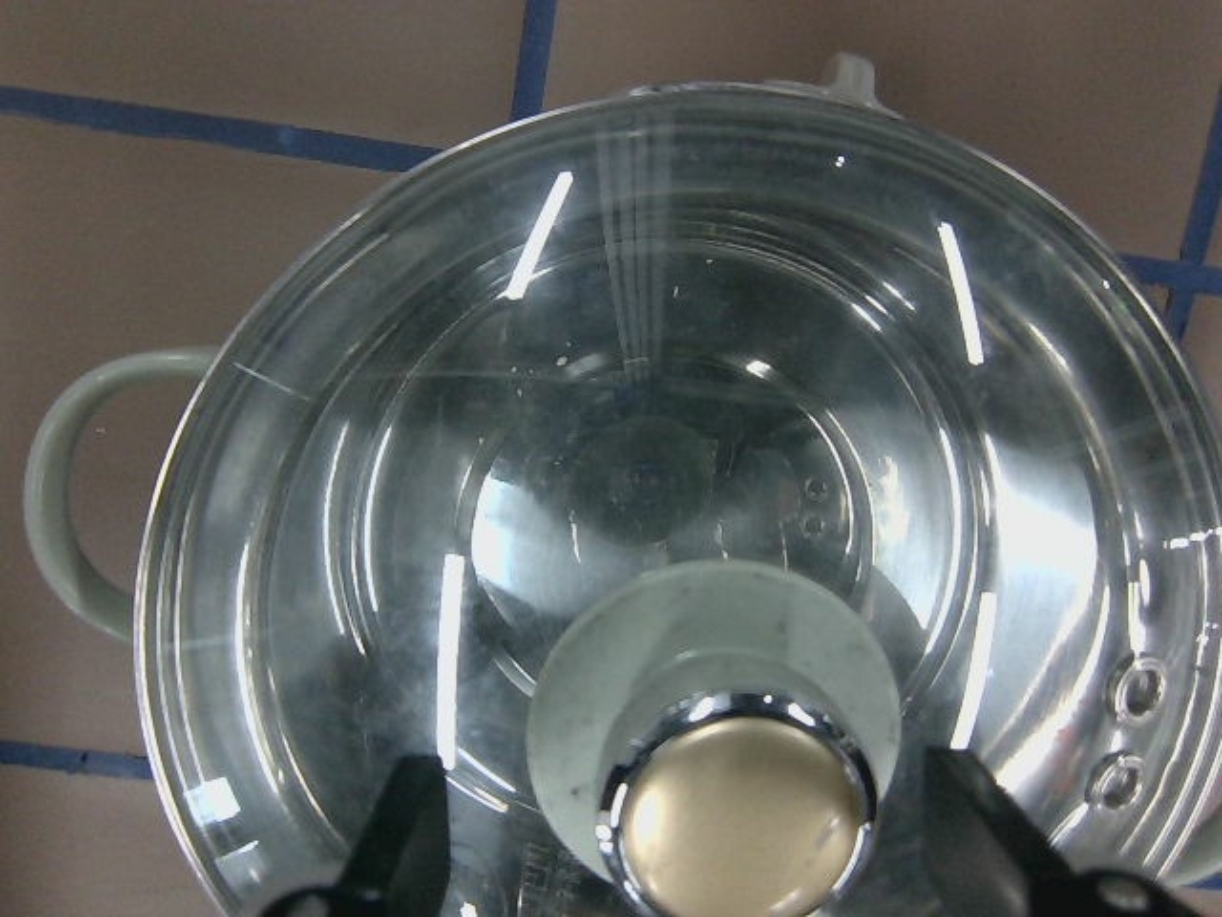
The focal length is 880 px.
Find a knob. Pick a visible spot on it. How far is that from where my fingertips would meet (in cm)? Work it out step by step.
Where the fingertips would meet: at (682, 784), depth ≈ 16.0 cm
Knob: at (737, 801), depth ≈ 13.5 cm
Forward = object depth - fingertip depth = 13.5 - 16.0 = -2.5 cm
Right of the fingertips ≈ 0.7 cm
Down from the fingertips ≈ -0.6 cm
Total distance = sqrt(forward^2 + right^2 + down^2) = sqrt((-2.5)^2 + 0.7^2 + (-0.6)^2) = 2.7 cm
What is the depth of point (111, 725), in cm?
33.6
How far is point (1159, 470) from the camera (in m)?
0.187
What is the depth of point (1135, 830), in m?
0.199
